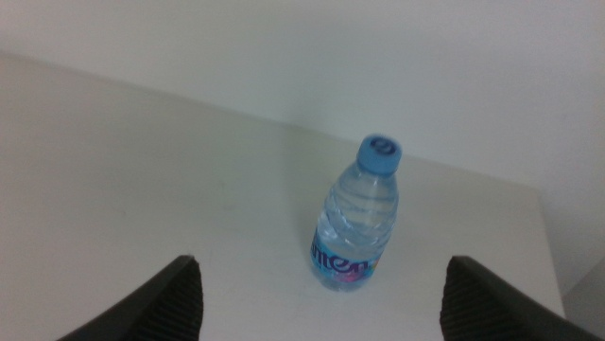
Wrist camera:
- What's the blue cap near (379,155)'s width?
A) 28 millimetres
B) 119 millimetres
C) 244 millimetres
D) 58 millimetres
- A)
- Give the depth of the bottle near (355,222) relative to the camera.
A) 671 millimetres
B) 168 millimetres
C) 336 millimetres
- C)
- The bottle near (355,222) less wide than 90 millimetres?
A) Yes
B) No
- A)
